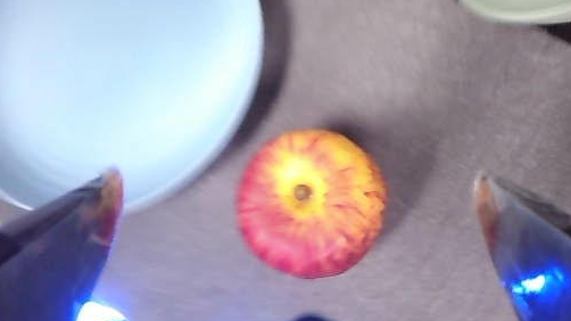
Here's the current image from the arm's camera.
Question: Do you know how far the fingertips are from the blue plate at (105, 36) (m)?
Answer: about 0.241m

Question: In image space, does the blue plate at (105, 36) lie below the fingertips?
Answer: no

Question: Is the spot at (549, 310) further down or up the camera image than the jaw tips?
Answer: down

